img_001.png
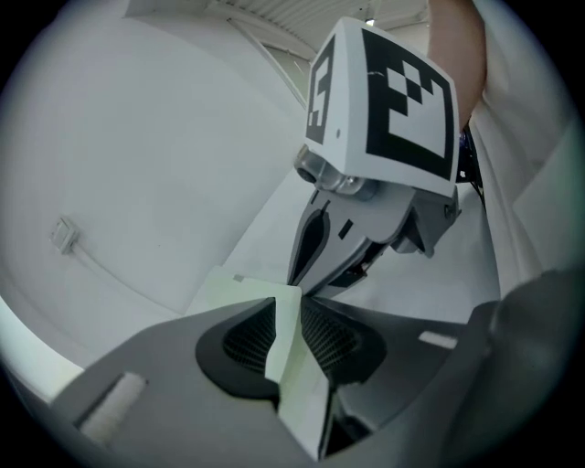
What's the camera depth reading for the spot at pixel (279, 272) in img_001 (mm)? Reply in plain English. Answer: Depth: 272 mm.
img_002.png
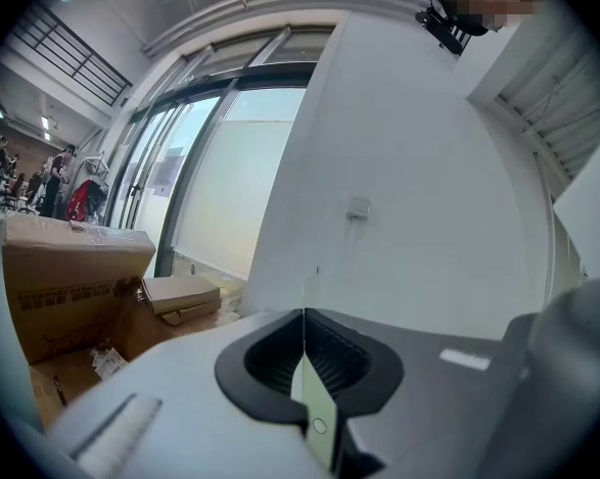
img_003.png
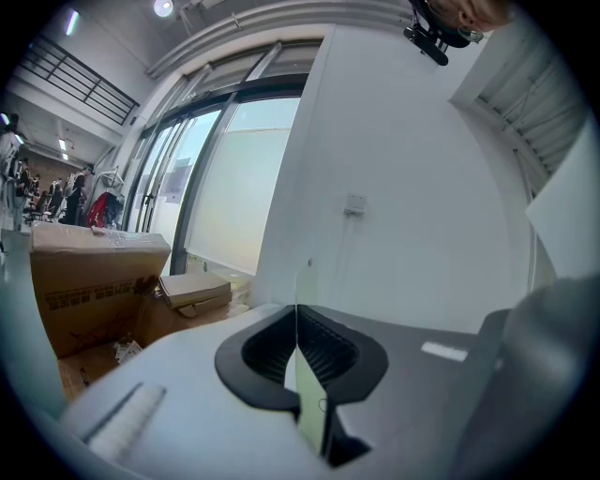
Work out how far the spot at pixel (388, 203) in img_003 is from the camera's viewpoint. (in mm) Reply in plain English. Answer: The depth is 561 mm.
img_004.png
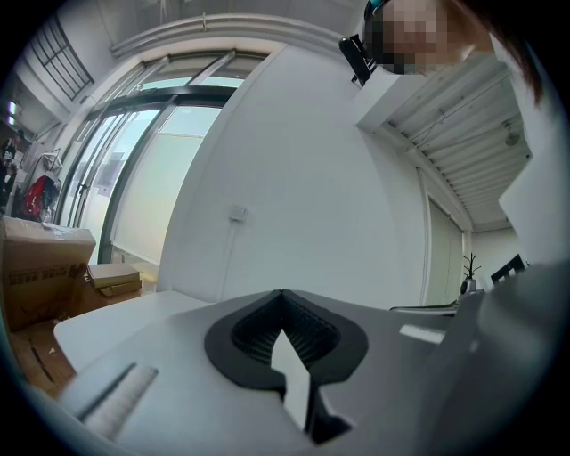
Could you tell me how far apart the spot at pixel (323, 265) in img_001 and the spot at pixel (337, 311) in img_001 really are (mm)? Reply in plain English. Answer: ~45 mm
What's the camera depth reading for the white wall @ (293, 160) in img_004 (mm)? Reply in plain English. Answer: 844 mm or so.
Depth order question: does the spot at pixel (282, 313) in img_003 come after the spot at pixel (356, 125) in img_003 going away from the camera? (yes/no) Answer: no
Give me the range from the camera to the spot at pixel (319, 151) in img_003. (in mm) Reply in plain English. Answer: 638 mm from the camera.
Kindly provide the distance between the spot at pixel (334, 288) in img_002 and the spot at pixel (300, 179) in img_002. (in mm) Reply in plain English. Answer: Around 477 mm.
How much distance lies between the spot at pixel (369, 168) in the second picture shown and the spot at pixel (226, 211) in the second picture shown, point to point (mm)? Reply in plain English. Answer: Estimated: 968 mm.
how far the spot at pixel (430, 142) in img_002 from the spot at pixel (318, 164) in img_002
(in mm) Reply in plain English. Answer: I'd say 620 mm.
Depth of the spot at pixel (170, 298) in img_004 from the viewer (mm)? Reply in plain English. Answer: 479 mm from the camera.
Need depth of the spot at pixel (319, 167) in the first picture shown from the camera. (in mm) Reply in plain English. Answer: Its depth is about 102 mm.
